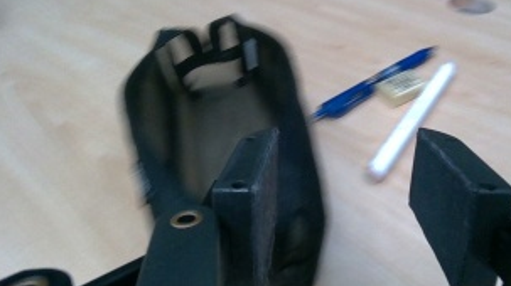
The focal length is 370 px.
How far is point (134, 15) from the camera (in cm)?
41.8
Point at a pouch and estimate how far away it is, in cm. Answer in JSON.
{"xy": [206, 127], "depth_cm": 27.9}
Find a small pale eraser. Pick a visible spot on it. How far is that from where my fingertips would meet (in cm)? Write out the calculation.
Where the fingertips would meet: pixel (338, 163), depth: about 11.2 cm
Small pale eraser: pixel (400, 86), depth: about 29.3 cm
Forward = object depth - fingertip depth = 29.3 - 11.2 = 18.1 cm
Right of the fingertips: about 6.4 cm
Down from the fingertips: about -5.1 cm
Distance = sqrt(forward^2 + right^2 + down^2) = sqrt(18.1^2 + 6.4^2 + (-5.1)^2) = 19.9 cm
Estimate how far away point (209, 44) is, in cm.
28.4
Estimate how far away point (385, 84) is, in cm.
29.6
